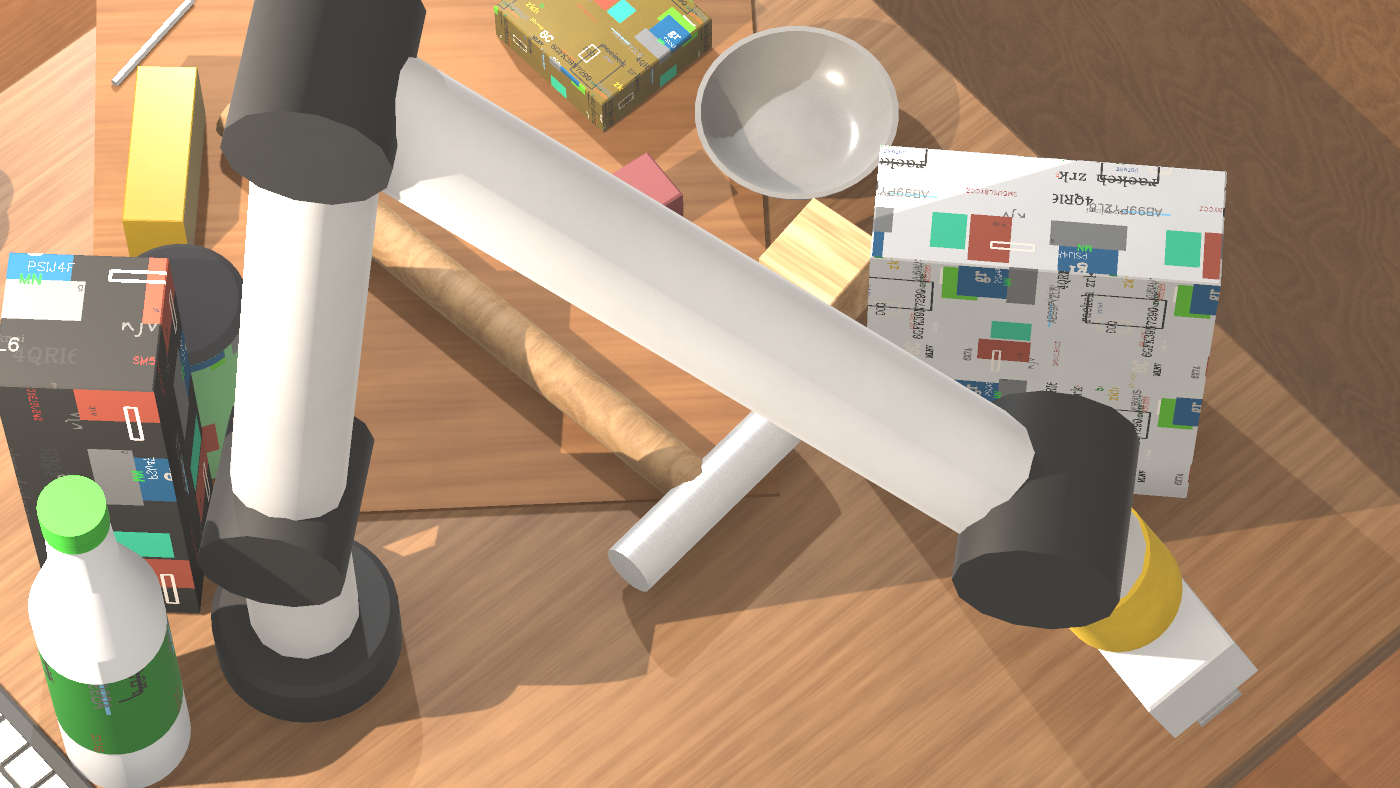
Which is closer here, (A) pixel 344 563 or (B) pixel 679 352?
(B) pixel 679 352

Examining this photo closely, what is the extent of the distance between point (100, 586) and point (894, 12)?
106.5 centimetres

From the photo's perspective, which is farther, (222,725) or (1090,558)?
(222,725)

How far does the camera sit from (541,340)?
2.501 metres

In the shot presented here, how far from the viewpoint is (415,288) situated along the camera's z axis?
2.526 meters

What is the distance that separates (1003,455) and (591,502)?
466 mm

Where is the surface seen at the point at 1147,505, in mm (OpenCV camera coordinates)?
(216, 54, 2486)

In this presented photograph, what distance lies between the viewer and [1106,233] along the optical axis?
2.320m

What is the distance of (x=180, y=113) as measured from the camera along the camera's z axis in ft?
8.332

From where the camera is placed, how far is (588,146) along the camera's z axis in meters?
2.582

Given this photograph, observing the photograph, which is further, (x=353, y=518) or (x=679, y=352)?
(x=353, y=518)

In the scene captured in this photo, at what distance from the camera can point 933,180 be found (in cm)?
233.4

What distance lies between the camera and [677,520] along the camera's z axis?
245.1cm

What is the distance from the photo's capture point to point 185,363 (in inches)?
93.30

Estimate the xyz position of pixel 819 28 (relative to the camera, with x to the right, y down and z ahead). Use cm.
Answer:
(6.0, -18.3, 258.5)

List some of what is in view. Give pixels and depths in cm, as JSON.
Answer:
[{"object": "hammer", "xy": [591, 406], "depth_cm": 248.3}, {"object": "block", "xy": [164, 158], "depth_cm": 252.7}]

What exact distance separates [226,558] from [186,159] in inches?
11.59

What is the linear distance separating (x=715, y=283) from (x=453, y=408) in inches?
20.02
